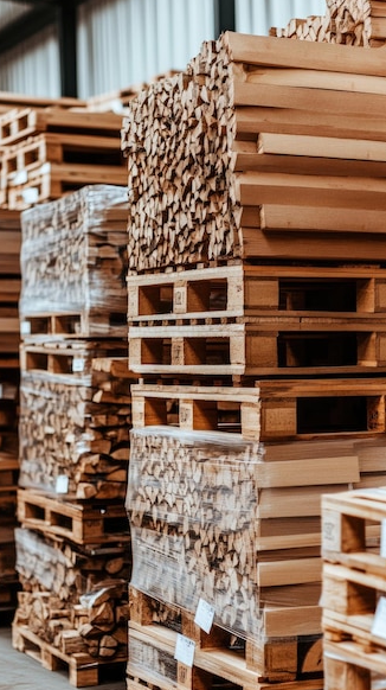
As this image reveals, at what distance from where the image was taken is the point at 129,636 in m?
6.57

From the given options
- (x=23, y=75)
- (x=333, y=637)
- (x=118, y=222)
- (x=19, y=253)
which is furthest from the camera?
(x=23, y=75)

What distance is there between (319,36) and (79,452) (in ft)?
8.86

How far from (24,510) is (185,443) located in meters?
2.61

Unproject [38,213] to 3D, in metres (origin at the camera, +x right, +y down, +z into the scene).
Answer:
(-0.99, -0.84, 8.22)

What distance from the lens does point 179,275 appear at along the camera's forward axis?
19.6 feet

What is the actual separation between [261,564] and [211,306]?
2066mm

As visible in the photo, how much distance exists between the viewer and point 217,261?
5721mm

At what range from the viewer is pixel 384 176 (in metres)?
5.64

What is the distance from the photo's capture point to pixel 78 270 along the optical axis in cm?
742

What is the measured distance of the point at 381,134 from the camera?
5.62 metres

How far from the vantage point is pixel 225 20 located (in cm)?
1250

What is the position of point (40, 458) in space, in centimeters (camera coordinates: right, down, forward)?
(-95, 71, 804)

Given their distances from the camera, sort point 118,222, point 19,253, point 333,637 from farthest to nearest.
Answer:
point 19,253, point 118,222, point 333,637

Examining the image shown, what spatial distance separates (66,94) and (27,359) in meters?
10.00

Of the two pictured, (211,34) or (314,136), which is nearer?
(314,136)

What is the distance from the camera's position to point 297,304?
6272mm

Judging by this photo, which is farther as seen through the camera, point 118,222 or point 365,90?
point 118,222

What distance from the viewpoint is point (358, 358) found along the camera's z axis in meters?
5.71

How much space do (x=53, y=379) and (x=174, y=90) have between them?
241 centimetres

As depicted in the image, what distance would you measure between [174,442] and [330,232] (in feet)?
4.19

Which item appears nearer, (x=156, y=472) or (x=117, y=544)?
(x=156, y=472)

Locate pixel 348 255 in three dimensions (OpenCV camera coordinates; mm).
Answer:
(678, -389, 5579)
